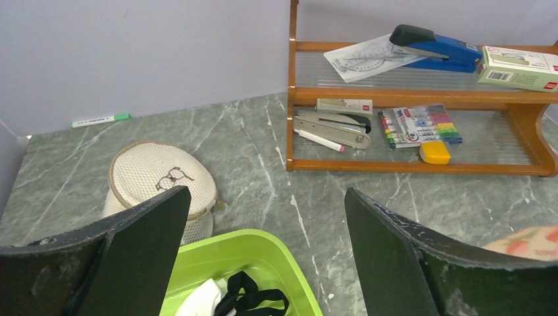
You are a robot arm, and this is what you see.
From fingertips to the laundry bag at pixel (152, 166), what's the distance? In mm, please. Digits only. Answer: 331
